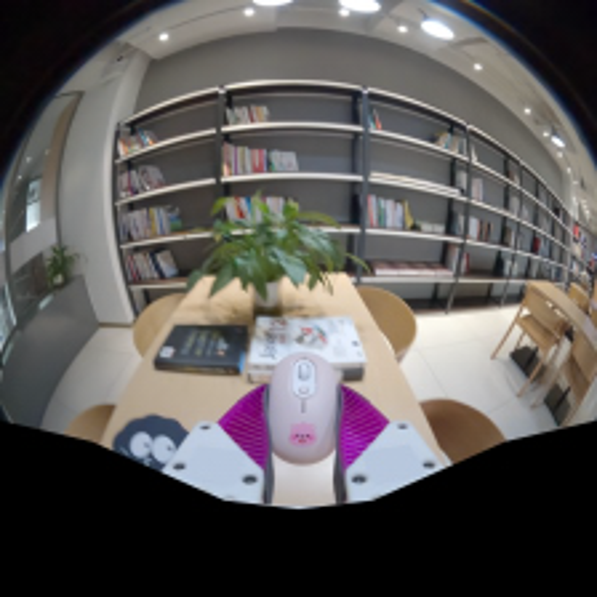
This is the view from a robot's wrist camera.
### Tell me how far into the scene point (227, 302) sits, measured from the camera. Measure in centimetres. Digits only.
85.7

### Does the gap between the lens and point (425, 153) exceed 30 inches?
yes

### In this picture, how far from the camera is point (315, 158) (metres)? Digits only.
1.751

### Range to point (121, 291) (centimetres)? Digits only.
181.0

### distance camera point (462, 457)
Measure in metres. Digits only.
0.365

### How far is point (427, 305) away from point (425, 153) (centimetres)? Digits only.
163.8

